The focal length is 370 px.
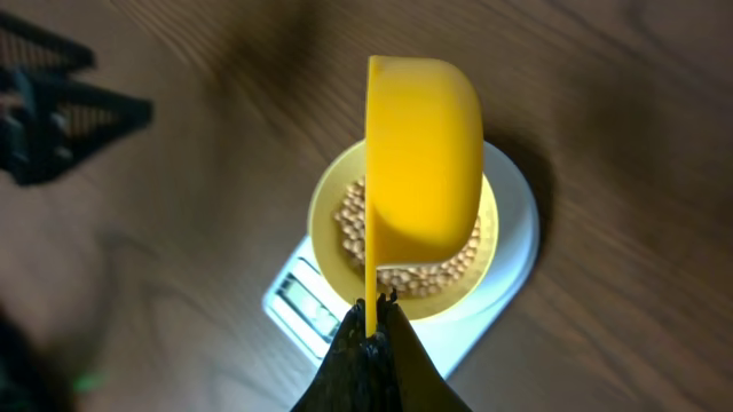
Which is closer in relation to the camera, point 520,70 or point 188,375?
point 520,70

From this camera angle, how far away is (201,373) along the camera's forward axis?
0.355 metres

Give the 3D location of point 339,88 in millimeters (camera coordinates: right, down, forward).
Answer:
(-23, -111, 359)

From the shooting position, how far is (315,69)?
371 mm

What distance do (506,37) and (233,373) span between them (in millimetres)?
388

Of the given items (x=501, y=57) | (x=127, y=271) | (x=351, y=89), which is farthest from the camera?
(x=127, y=271)

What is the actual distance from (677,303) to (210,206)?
0.400 metres

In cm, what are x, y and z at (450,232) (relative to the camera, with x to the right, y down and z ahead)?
(2.2, 0.7, 9.2)

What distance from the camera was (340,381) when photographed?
2.41 inches

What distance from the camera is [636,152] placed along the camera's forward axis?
0.270 m

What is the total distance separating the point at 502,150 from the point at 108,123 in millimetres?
287

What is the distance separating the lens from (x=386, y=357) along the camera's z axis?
68mm

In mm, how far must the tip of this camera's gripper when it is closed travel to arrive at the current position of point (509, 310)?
219

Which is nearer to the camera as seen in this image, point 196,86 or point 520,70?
point 520,70

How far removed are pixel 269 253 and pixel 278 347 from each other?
3.36 inches

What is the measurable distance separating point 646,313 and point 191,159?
0.428m

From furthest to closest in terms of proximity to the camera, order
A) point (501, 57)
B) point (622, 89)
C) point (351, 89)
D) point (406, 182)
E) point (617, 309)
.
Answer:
point (351, 89) > point (501, 57) > point (622, 89) > point (617, 309) > point (406, 182)

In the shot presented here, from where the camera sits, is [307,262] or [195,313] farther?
[195,313]

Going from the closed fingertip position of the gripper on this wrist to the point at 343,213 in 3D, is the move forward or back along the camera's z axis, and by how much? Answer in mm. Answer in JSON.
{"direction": "forward", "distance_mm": 173}

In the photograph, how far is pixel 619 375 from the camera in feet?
0.822

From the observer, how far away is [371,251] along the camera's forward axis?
0.283 ft

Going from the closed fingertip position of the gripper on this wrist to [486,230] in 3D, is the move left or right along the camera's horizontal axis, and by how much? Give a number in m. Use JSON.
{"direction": "right", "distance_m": 0.075}

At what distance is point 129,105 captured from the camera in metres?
0.248

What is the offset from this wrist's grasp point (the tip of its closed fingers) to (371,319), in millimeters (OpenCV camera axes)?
(2, -10, -14)

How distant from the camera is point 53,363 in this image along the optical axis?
1.378 ft

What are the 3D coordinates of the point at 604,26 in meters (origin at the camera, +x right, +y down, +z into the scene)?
(0.191, -0.141, 0.292)

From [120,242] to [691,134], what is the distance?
21.21 inches
